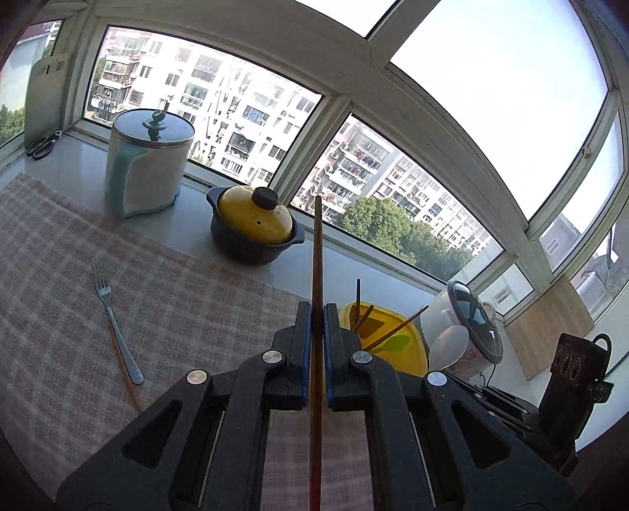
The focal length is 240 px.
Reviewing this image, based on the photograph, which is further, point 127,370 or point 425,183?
point 425,183

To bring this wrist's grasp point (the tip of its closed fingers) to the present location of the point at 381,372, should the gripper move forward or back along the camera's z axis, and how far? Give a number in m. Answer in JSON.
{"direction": "back", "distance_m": 0.060}

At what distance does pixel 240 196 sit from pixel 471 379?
815 mm

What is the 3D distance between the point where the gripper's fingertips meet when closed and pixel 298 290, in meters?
0.341

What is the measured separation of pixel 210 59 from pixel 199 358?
1.843 ft

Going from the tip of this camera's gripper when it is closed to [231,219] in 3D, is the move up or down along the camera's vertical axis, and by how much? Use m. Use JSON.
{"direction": "up", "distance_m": 0.081}

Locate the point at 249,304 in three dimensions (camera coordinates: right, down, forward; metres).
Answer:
(-0.107, 0.092, 0.379)

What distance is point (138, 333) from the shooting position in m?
0.238

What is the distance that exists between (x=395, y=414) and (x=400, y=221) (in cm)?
68.1

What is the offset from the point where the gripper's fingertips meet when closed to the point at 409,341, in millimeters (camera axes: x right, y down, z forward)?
(143, 107, 200)

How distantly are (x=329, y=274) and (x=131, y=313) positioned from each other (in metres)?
0.421

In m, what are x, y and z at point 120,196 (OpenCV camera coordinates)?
(-0.295, -0.079, 0.274)

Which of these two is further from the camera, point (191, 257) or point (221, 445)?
point (191, 257)

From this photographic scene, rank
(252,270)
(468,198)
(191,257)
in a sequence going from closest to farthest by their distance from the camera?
(191,257)
(252,270)
(468,198)

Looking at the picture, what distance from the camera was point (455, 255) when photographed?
795mm

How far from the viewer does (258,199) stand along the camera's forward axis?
0.400 meters

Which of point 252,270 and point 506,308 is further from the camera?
point 506,308

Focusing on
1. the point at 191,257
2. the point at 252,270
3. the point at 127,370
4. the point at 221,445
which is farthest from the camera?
the point at 252,270

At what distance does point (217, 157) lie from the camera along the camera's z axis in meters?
0.525

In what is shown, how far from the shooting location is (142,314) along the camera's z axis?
0.259 m

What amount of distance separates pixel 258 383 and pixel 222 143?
1.840ft

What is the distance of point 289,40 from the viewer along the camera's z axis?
0.318 meters

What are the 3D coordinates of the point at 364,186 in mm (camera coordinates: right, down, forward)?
(126, -159, 601)

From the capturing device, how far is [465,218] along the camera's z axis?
0.683 meters

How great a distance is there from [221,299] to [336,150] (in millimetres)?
407

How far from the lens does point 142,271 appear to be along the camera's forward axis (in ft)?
0.980

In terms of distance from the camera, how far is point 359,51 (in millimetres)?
338
